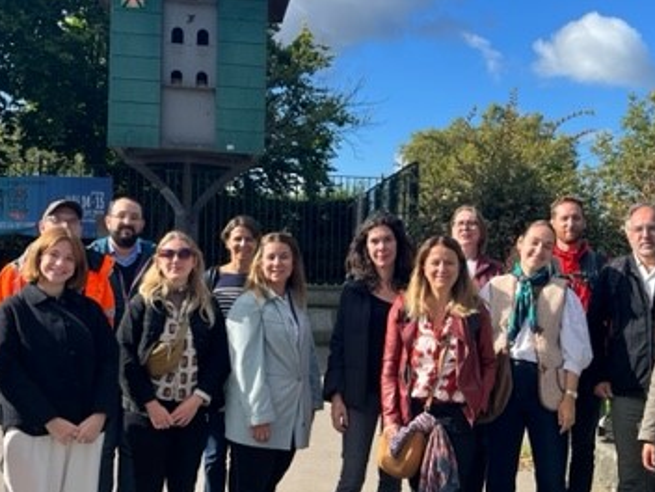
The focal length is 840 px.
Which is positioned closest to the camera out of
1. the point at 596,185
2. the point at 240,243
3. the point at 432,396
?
the point at 432,396

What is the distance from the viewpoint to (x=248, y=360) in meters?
4.20

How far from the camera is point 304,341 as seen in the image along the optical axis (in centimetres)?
442

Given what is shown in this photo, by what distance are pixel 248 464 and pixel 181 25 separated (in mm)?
7904

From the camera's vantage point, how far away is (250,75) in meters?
11.1

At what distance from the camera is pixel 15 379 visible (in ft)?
11.8

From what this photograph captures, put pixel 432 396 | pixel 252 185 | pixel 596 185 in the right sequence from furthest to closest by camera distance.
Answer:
1. pixel 252 185
2. pixel 596 185
3. pixel 432 396

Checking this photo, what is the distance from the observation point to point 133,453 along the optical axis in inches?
162

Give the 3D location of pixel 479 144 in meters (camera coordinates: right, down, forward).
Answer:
(2.16, -1.44, 11.88)

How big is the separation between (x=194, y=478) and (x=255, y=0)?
8145 mm

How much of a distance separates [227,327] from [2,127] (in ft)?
44.7

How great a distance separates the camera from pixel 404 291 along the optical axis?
4.27m

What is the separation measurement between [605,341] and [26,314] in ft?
9.82

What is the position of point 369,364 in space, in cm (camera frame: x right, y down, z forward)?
(21, 60, 426)

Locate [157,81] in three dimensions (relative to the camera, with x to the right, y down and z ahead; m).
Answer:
(-2.15, -2.08, 10.85)

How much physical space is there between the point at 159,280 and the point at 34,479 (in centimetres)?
109

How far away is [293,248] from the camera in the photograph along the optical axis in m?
4.41

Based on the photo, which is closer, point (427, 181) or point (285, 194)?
point (427, 181)

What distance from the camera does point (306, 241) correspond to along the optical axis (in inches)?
564

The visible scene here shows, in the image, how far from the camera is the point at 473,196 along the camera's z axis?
11519mm

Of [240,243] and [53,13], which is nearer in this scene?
[240,243]

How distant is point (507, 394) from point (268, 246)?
141 centimetres

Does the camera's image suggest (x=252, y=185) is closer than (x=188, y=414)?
No
